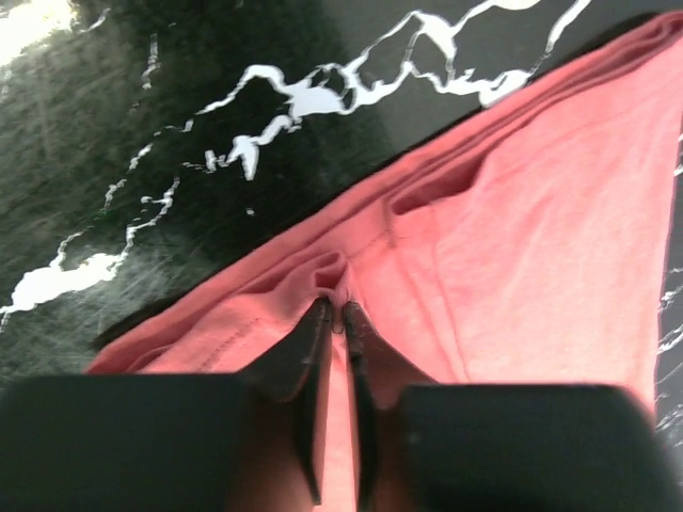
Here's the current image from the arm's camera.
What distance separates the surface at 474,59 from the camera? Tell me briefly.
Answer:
The depth of the surface at 474,59 is 14.0 centimetres.
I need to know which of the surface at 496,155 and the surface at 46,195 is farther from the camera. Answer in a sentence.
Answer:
Between the surface at 496,155 and the surface at 46,195, the greater distance from the camera belongs to the surface at 496,155.
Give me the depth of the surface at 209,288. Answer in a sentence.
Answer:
In this image, the depth of the surface at 209,288 is roughly 14.2 centimetres.
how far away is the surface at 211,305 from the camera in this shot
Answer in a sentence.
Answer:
The range from the camera to the surface at 211,305 is 14.4 centimetres.
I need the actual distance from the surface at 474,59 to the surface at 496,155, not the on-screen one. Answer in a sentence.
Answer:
The real-world distance between the surface at 474,59 and the surface at 496,155 is approximately 3.5 centimetres.
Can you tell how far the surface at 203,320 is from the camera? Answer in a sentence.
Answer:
The camera is separated from the surface at 203,320 by 14.4 centimetres.
